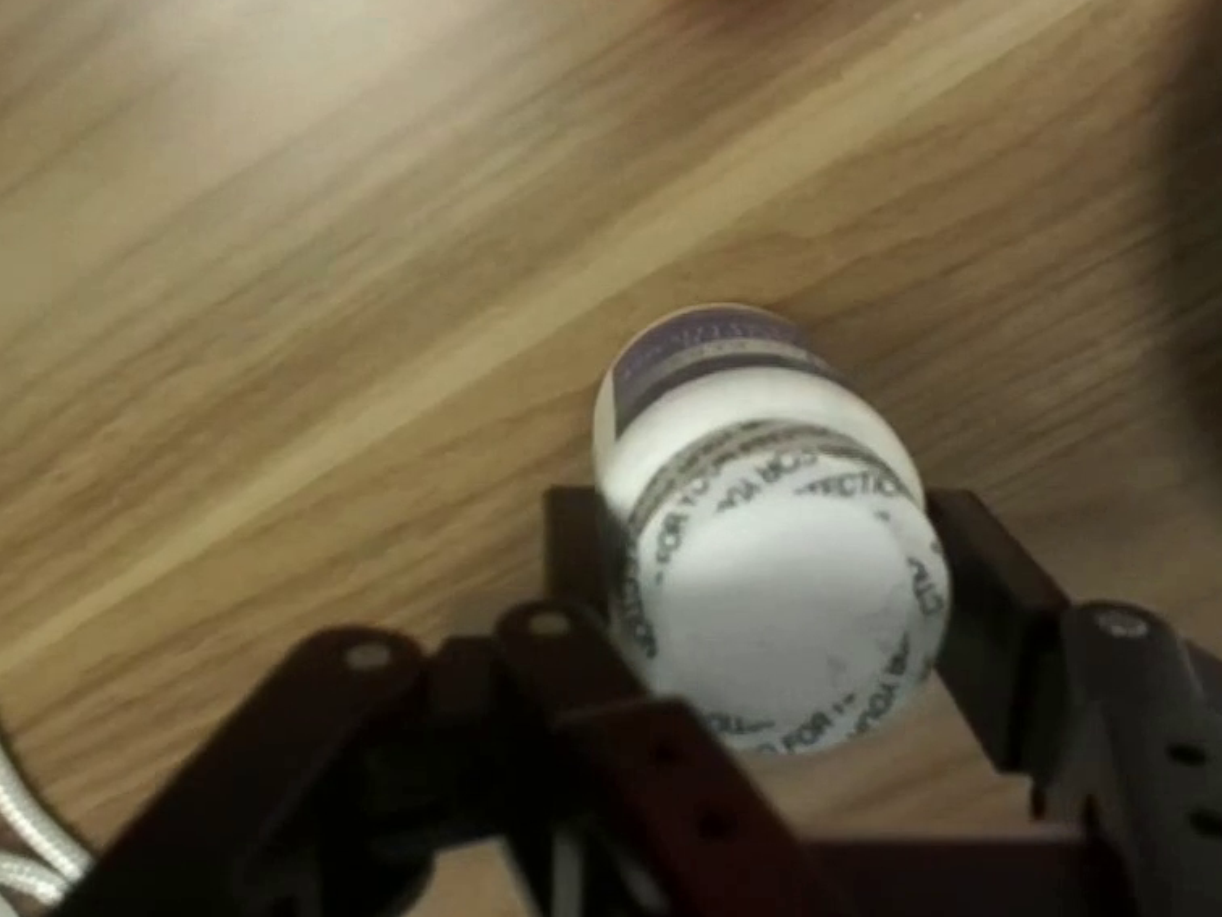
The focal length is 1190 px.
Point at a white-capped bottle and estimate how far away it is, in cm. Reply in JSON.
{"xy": [783, 600], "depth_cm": 14.2}
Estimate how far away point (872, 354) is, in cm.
21.9
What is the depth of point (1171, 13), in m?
0.201
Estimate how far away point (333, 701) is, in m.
0.110
